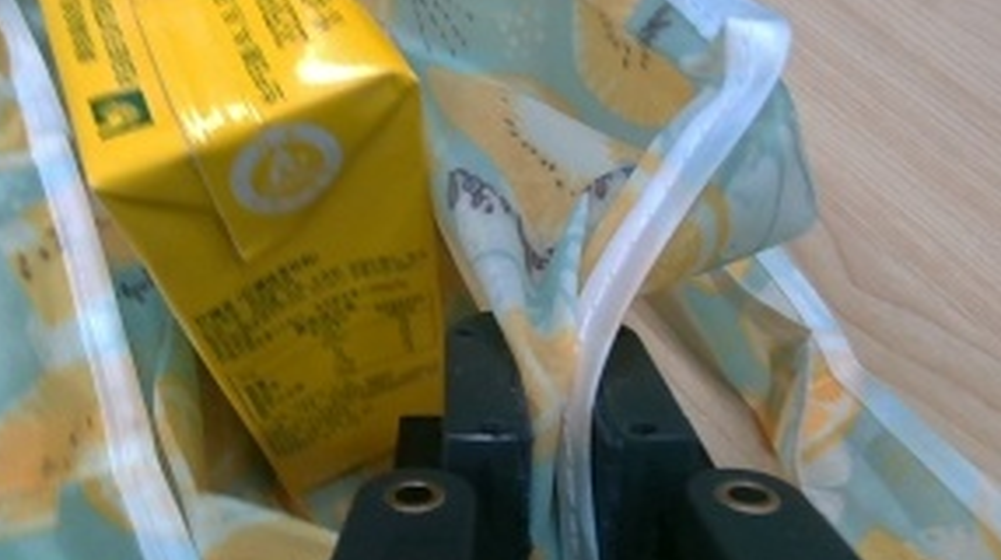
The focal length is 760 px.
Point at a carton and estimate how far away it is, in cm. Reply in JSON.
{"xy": [239, 85], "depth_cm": 9.0}
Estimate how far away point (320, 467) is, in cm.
16.3
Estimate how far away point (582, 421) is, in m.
0.085
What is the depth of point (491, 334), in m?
0.098
